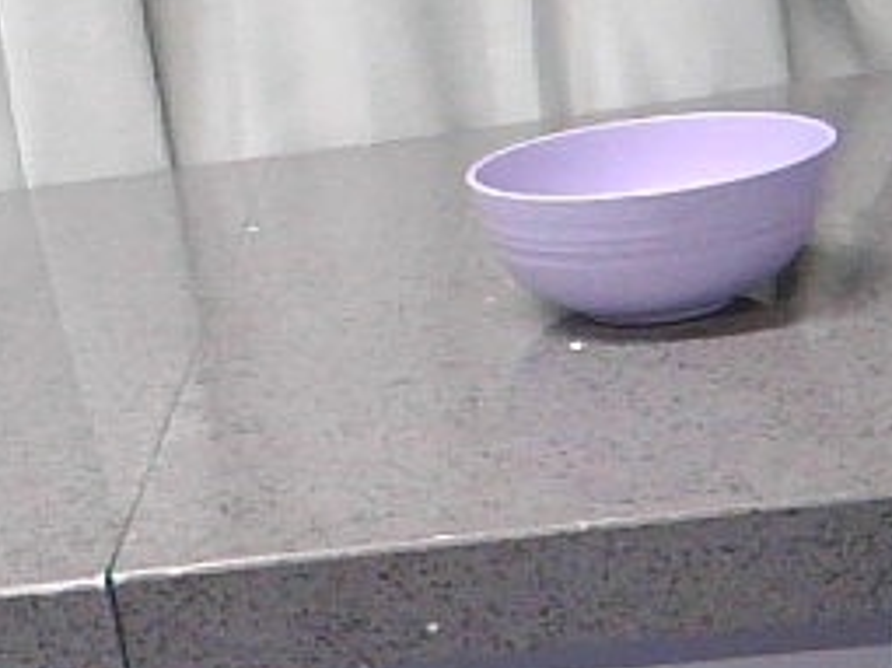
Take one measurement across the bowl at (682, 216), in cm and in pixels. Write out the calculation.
True span: about 11.4 cm
Edges: (491, 238), (817, 202)
Apparent span = sqrt((817 - 491)^2 + (238 - 202)^2) = 328 px
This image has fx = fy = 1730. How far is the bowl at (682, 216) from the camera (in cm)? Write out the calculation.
Distance from the camera = focal length * true span / apparent span = 1730 * 11.4 / 328 = 60.1 cm
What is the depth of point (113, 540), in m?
0.525
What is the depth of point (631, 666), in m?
0.518
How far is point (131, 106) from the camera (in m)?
1.073
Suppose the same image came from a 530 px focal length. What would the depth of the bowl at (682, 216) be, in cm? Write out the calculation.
Distance from the camera = focal length * true span / apparent span = 530 * 11.4 / 328 = 18.4 cm
